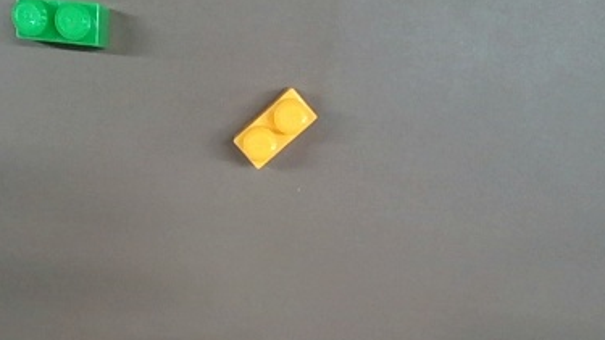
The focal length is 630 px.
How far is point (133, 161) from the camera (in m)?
0.539
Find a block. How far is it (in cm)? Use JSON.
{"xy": [287, 118], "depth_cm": 48.5}
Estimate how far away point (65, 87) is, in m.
0.523
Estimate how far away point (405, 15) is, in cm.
50.2
